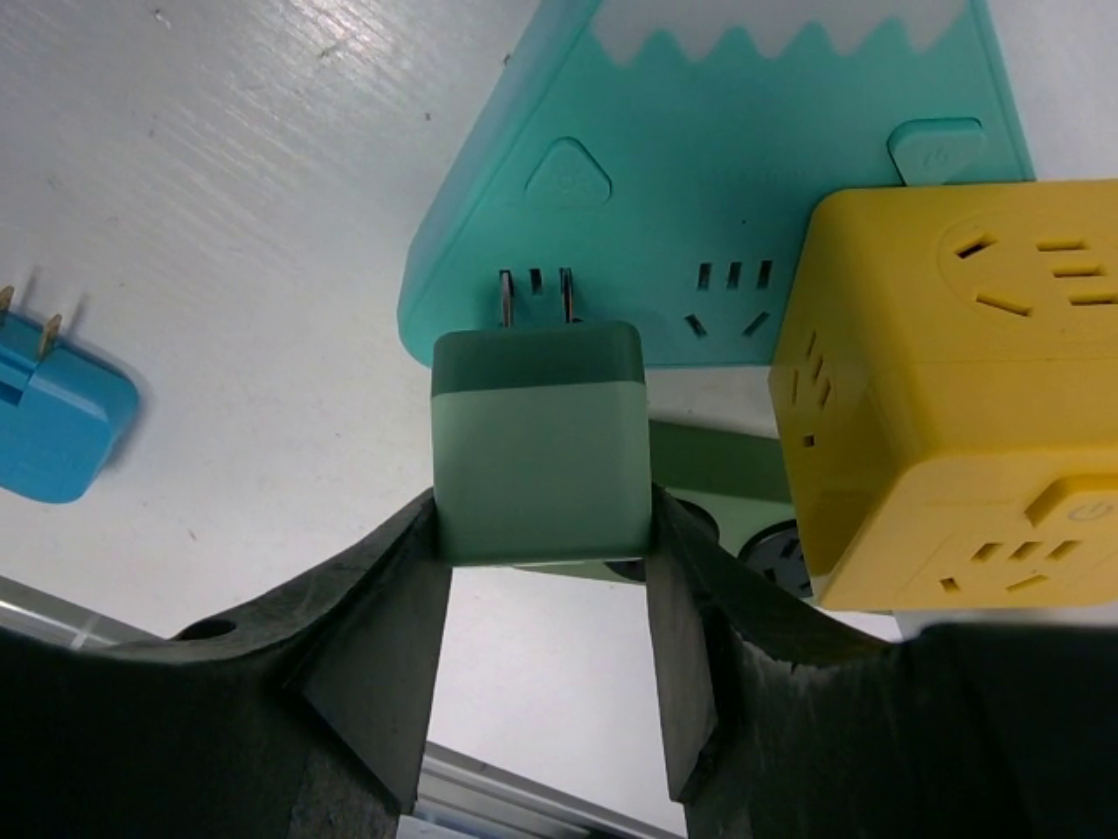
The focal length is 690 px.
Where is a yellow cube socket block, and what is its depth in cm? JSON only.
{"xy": [945, 380], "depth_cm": 9.7}
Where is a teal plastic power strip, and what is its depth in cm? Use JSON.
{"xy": [657, 144], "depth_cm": 12.3}
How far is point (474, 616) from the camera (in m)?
0.282
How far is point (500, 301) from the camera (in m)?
0.150
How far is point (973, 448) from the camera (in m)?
0.090
